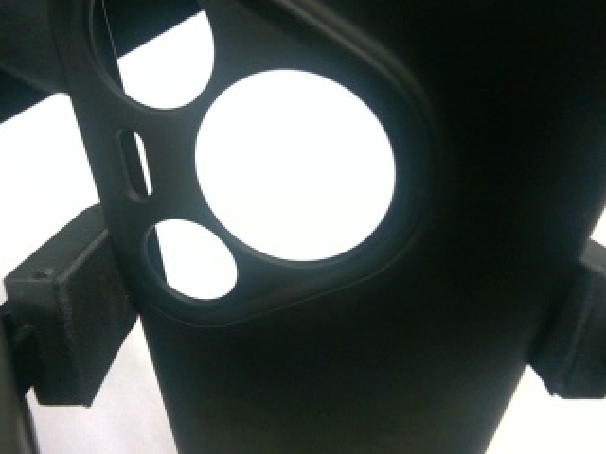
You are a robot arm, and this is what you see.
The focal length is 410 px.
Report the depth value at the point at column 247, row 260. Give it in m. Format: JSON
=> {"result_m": 0.07}
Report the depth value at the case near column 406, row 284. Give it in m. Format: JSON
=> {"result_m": 0.07}
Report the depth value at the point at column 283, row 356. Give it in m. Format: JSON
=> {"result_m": 0.08}
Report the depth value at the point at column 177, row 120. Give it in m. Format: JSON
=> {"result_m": 0.07}
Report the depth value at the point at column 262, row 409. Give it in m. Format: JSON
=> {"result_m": 0.09}
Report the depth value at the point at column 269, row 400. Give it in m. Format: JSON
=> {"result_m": 0.09}
